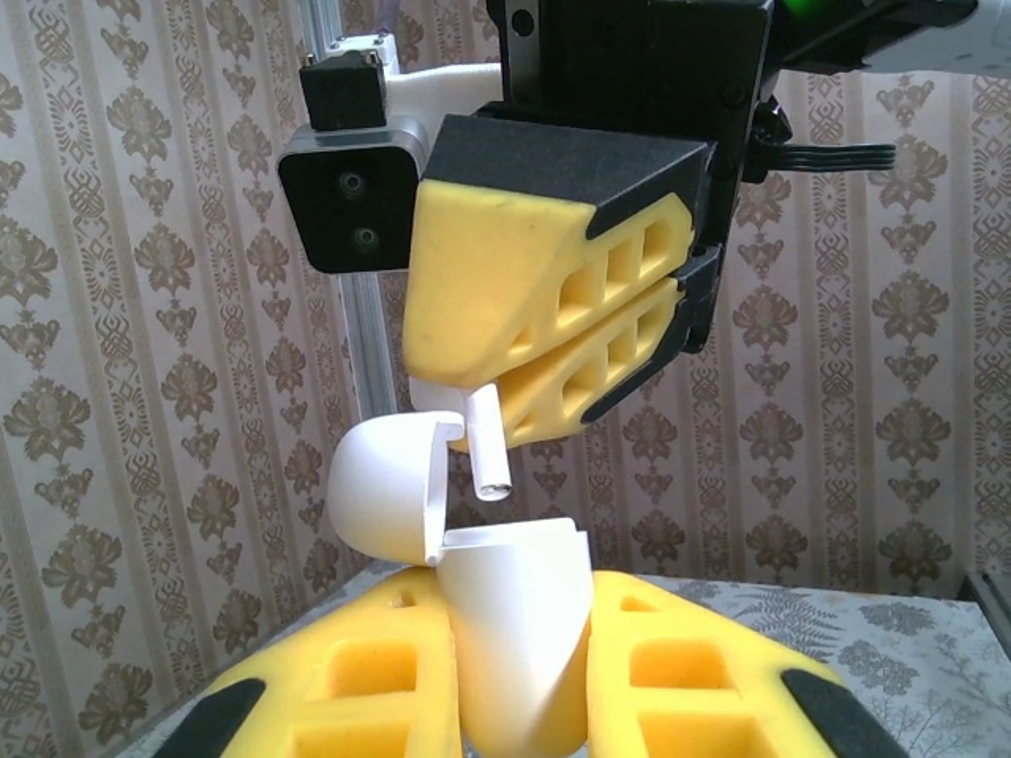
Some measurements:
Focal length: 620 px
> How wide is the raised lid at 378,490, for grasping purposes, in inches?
Around 0.6 in across.
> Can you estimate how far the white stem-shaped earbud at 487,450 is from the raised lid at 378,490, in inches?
Looks like 1.1 in.
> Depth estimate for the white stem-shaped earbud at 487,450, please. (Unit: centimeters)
10.1 cm.
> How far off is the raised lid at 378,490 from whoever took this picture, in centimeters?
About 7.7 cm from the camera.
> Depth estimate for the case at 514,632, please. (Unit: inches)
About 2.8 in from the camera.
